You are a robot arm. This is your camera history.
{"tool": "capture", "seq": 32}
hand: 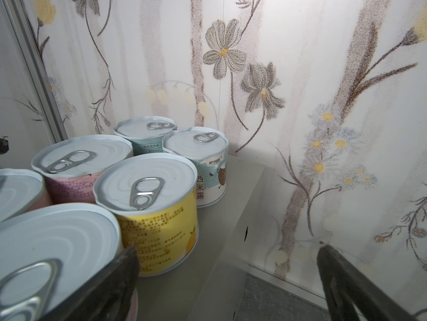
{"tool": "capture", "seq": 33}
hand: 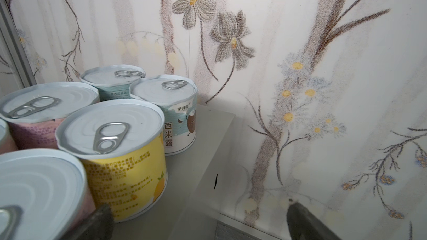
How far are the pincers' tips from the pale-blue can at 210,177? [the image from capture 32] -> 101 mm
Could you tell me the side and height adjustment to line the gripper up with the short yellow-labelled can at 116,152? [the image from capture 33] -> 49 mm left, then 19 mm up
